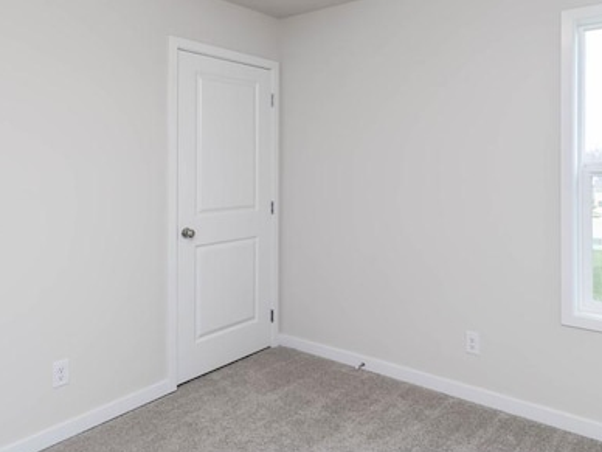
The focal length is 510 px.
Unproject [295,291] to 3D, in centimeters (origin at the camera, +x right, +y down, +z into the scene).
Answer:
(-3, 48, 390)

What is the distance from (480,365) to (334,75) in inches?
83.4

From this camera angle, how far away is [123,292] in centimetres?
305

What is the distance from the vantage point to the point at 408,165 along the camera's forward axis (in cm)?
314

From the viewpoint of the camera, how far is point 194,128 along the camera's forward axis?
10.9 feet

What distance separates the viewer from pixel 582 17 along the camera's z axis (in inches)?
92.4

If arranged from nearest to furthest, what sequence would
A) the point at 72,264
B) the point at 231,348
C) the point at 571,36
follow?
the point at 571,36, the point at 72,264, the point at 231,348

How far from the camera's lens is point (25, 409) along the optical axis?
2.68m

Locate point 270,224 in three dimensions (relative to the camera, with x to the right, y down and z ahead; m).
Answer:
(-0.21, -0.02, 3.88)

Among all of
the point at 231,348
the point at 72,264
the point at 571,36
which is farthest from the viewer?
the point at 231,348

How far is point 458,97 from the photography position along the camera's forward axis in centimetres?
285

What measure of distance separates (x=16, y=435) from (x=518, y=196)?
2.77m

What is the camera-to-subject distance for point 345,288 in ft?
11.7

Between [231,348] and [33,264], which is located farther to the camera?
[231,348]

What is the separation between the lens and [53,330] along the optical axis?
2.76m

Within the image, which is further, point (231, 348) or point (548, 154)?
point (231, 348)

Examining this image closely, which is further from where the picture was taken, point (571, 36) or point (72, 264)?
point (72, 264)

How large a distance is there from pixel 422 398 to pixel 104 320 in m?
1.86

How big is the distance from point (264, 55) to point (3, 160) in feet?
6.11

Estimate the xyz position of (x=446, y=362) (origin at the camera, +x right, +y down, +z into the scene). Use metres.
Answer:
(0.89, 0.83, 3.06)

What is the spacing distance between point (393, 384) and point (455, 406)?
444 mm

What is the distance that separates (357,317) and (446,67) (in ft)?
5.75

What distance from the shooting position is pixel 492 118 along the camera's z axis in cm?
272
